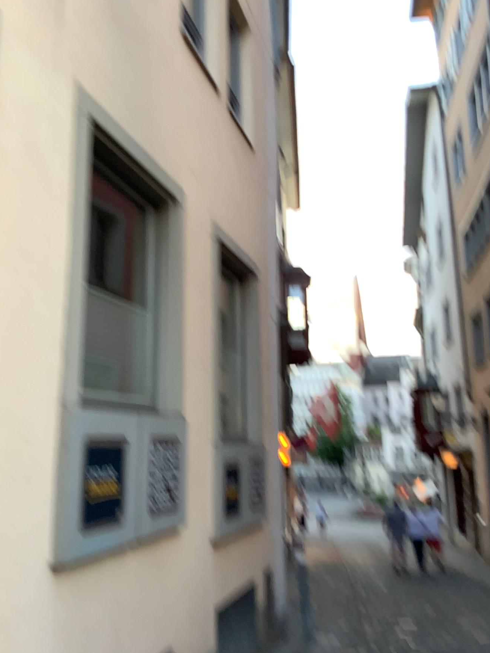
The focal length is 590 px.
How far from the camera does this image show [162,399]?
4.04 metres

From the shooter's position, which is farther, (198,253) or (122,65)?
(198,253)

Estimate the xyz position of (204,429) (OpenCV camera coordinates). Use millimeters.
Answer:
(-313, 795, 4590)

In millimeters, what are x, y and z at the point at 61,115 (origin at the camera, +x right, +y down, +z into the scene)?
(-927, -1064, 2964)

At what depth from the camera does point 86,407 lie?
3010 mm

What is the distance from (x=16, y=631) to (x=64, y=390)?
1.01 m

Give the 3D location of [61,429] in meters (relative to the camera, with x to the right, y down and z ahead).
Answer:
(-0.85, 0.48, 2.77)

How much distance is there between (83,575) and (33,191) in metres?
1.86

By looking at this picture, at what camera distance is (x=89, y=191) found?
370cm

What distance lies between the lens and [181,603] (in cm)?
405

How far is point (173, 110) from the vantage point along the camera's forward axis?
4414 millimetres

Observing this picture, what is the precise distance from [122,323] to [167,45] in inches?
85.7

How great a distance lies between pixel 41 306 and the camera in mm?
2728

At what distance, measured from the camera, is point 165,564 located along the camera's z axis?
3.81 meters

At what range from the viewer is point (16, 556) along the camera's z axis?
8.09ft

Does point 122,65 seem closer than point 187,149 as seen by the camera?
Yes

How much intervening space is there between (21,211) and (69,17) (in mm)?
1227

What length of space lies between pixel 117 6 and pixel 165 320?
6.66ft

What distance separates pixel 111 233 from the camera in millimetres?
3889

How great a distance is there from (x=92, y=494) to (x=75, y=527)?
0.20 m
